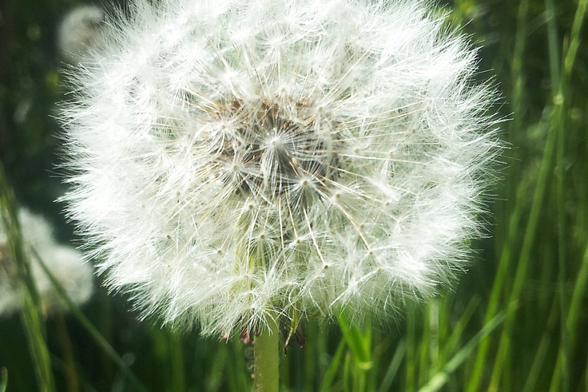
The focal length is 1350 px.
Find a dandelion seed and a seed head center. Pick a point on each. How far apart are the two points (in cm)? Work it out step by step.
Dandelion seed: pixel (276, 144), depth ≈ 14.9 cm
Seed head center: pixel (275, 149), depth ≈ 14.9 cm
Difference in the image plane ≈ 0.1 cm
Depth difference = 14.9 − 14.9 = 0.0 cm
Distance = √(difference in the image plane² + depth difference²) = √(0.1² + 0.0²) = 0.1 cm
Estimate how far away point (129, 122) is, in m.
0.160
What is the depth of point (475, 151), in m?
0.151
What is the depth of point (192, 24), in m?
0.161
